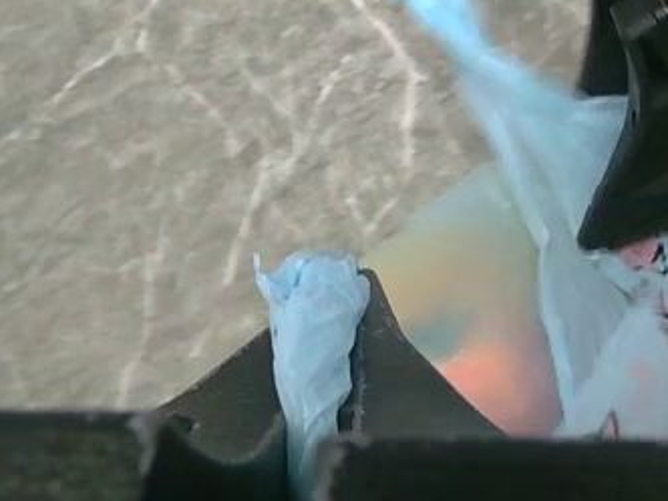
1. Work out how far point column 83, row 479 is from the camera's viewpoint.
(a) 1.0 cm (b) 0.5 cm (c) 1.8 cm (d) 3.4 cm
(d) 3.4 cm
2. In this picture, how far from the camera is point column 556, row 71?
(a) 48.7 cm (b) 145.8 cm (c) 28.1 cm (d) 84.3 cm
(a) 48.7 cm
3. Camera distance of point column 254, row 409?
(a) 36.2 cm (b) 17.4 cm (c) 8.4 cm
(c) 8.4 cm
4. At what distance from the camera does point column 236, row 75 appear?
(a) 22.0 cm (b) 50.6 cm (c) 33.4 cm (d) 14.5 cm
(b) 50.6 cm
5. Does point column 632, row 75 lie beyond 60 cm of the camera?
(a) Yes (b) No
(b) No
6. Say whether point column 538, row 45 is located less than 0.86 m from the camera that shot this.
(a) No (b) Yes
(b) Yes
